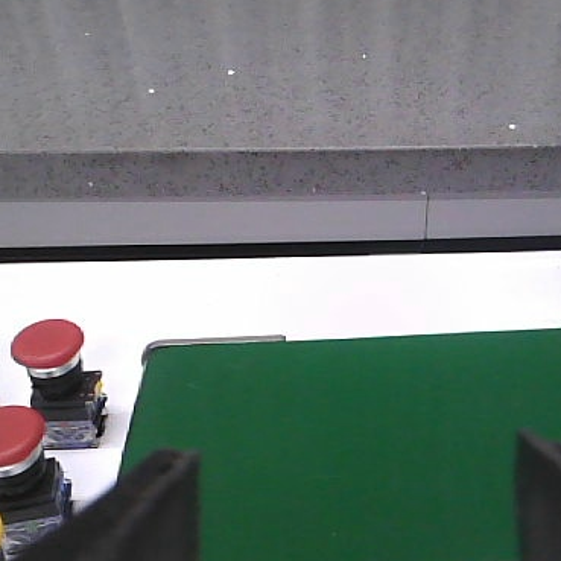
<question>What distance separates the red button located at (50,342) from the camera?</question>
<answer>around 0.410 m</answer>
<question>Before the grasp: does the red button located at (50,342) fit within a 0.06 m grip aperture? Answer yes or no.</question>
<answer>yes</answer>
